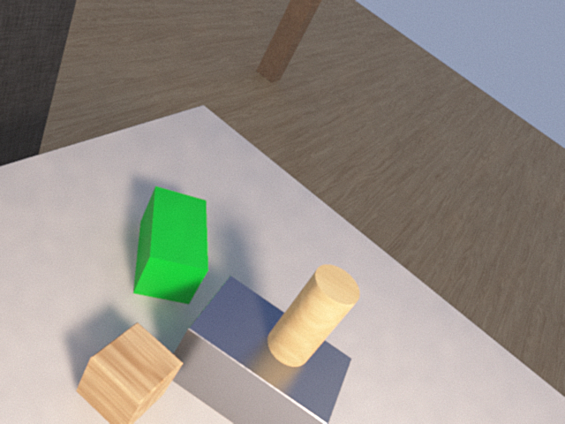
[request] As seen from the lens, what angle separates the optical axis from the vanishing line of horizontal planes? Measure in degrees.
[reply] 34
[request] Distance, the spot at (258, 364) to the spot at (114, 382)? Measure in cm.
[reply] 8.9
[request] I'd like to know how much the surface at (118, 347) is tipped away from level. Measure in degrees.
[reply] 0
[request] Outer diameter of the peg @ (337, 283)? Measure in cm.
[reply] 3.2
